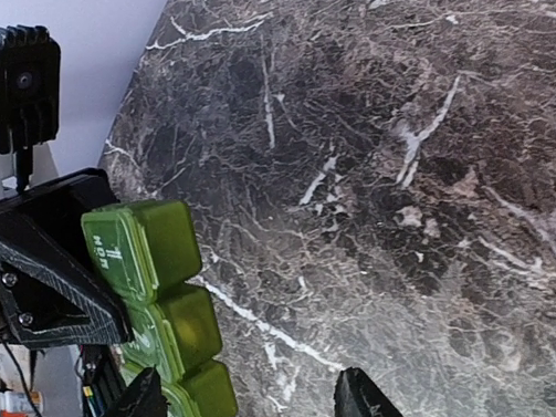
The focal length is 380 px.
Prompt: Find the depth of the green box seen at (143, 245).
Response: The z-distance from the camera to the green box seen at (143, 245) is 104 mm.

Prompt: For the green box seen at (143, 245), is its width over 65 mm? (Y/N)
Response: N.

